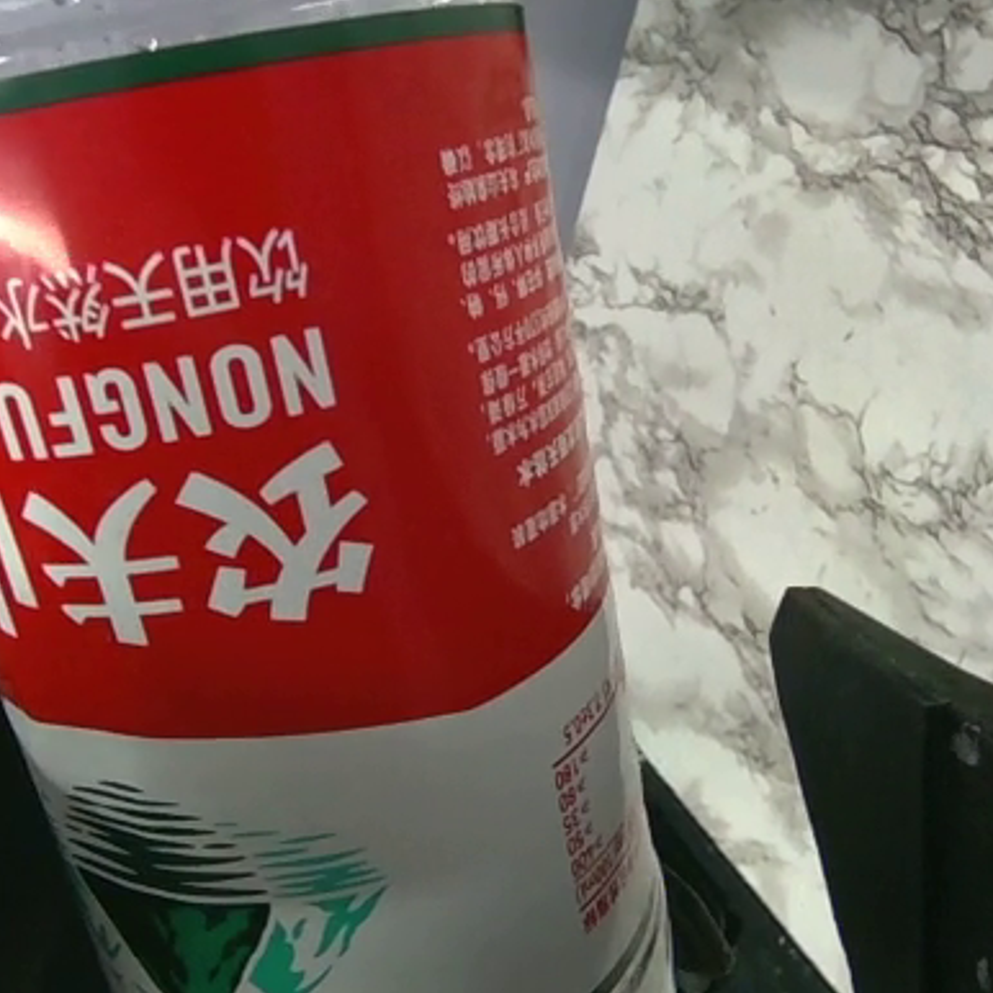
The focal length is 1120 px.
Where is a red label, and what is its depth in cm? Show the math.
Location: (217, 464)
Edges: (168, 79), (261, 734)
Apparent size = √((261 − 168)² + (734 − 79)²) = 662 px
Physical size ≈ 4.9 cm
Distance = focal length × physical size ÷ apparent size = 1120 × 4.9 ÷ 662 = 8.3 cm
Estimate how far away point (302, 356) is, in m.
0.080
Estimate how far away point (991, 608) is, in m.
0.404
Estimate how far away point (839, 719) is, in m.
0.123
